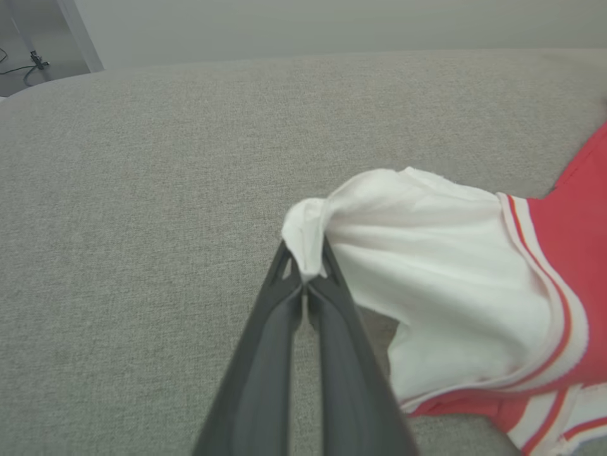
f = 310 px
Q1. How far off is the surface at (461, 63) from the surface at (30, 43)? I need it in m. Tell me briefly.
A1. About 1.542 metres, straight-line.

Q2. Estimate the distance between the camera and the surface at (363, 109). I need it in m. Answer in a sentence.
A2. That's 0.262 metres.

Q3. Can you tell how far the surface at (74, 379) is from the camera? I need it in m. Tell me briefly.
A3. Somewhere near 0.137 metres.

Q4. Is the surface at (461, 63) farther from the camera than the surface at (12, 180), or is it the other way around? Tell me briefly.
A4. the surface at (461, 63)

